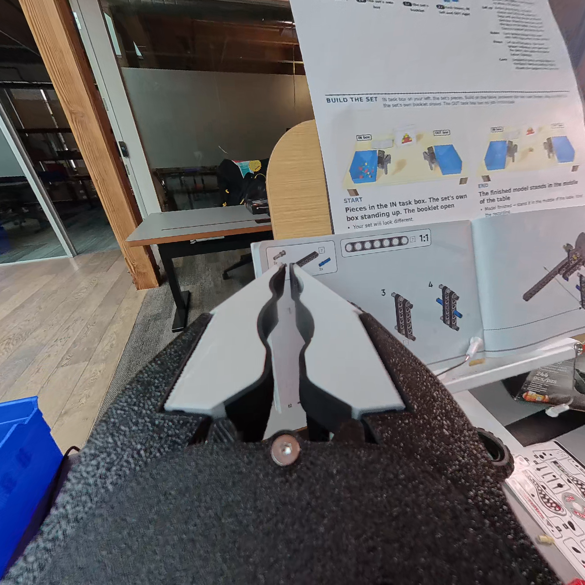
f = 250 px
### So how far is the open booklet at (411, 285) from the printed instruction sheet at (443, 126)? A rough figure will do. Write numbers in words.
fourteen centimetres

### how far is it point (445, 341) to point (553, 58)
A rough figure will do. Write numbers in words.
thirty centimetres

### depth of point (546, 244)
A rough figure will do. Write numbers in words.
twenty-three centimetres

### Along the optical axis, what's the offset from the printed instruction sheet at (443, 126) to point (17, 13)? A rough figure will do. Write numbers in words.
two hundred seventy-five centimetres

### How far is point (445, 341) from where the picture was taken? A rough figure will do. Write numbers in words.
twenty-two centimetres

### Could you check which is nearer to the camera, point (553, 58) or the open booklet at (411, 285)?
the open booklet at (411, 285)

